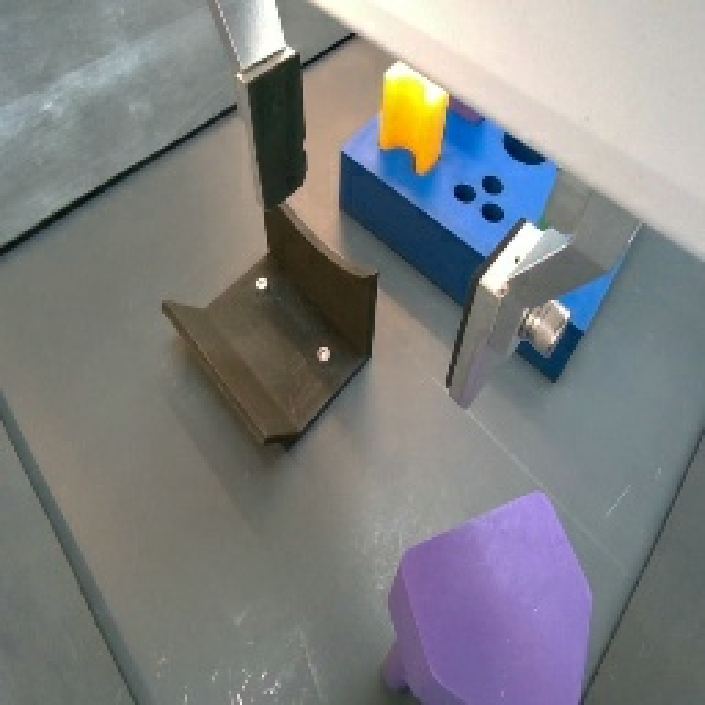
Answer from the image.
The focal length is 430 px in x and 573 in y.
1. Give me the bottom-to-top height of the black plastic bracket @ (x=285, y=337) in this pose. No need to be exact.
6 centimeters
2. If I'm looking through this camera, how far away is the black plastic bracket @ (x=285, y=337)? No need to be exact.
34 centimeters
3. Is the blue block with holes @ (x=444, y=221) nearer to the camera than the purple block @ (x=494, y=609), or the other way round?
the purple block
